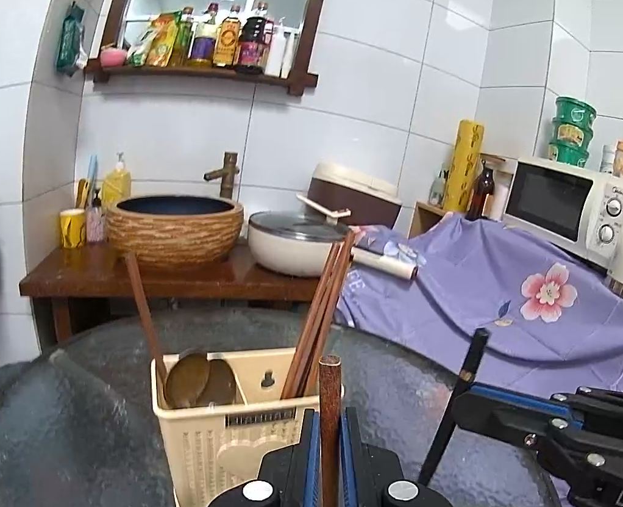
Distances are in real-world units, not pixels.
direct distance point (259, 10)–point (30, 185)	84.2 cm
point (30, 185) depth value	75.6 cm
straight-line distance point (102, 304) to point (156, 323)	48.8 cm
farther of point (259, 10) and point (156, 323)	Point (259, 10)
